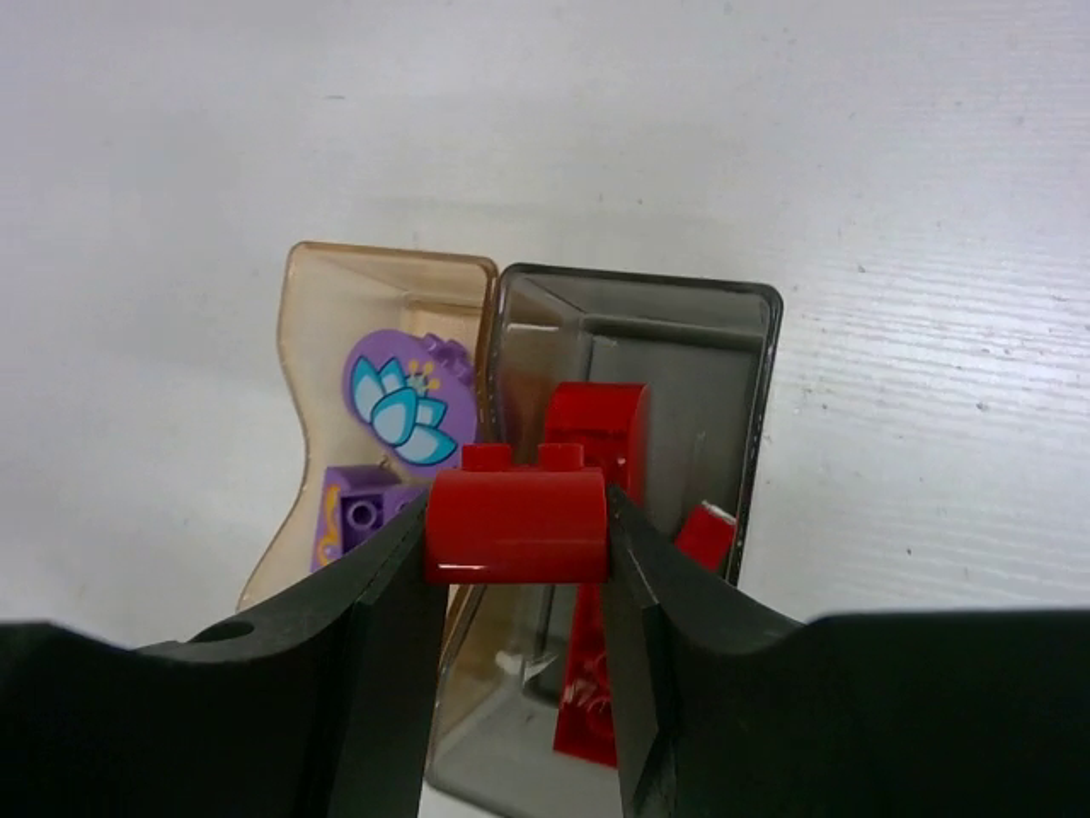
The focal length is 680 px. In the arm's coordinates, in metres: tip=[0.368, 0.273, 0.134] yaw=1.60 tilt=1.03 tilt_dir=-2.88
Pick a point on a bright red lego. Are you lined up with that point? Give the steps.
Bright red lego: pixel (508, 524)
Going straight down, the gripper lands at: (524, 500)
Gap right in the picture ≈ 0.009 m, ignoring height (the point only appears left of the landing spot because of the viewpoint)
Gap up in the picture ≈ -0.004 m
Picture right, in the arm's axes = (cos(yaw), sin(yaw)) = (cos(1.60), sin(1.60)) = (-0.029, 1.000)
Picture up, in the arm's axes = (-sin(yaw), cos(yaw)) = (-1.000, -0.029)
Move = gap right * picture right + gap up * picture up = 0.009 * (-0.029, 1.000) + (-0.004) * (-1.000, -0.029) = (0.004, 0.009) m
New position = tip + move = (0.368, 0.273) + (0.004, 0.009) = (0.372, 0.282) m
Length of the move = sqrt(0.004^2 + 0.009^2) = 0.010 m
Lined up (within 0.02 m)? 0.010 < 0.02, so yes
